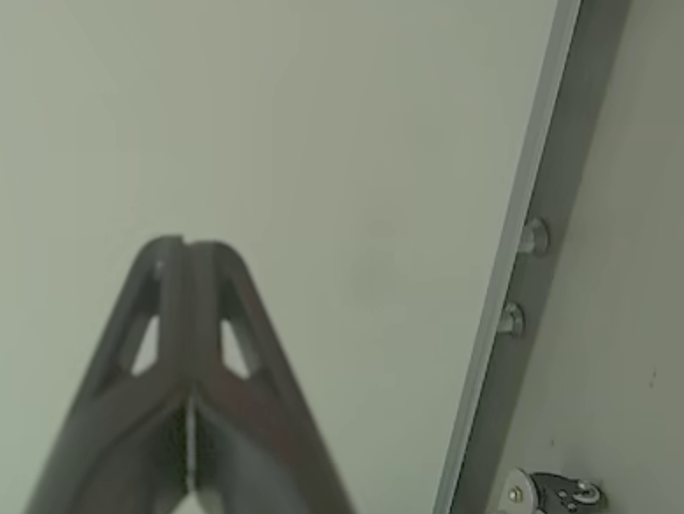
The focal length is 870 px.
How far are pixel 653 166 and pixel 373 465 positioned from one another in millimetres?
408

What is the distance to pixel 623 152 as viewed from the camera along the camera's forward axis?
764 mm

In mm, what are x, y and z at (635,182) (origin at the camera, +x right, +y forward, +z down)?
(230, 752, -61)

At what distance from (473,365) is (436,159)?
0.767ft

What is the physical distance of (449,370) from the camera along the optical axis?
888 mm

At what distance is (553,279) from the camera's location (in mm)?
875

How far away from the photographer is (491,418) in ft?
3.188

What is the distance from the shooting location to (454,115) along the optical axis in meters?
0.737

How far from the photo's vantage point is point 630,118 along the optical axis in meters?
0.752

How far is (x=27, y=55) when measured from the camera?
0.614m

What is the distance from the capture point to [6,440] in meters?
0.788

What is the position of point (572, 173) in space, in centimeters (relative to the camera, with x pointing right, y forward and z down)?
(20.1, 83.0, -7.6)

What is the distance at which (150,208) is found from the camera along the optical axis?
0.710m

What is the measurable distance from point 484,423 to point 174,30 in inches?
21.85

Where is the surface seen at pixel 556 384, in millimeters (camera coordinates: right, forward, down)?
(197, 888, 120)

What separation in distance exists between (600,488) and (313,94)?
43.6 centimetres
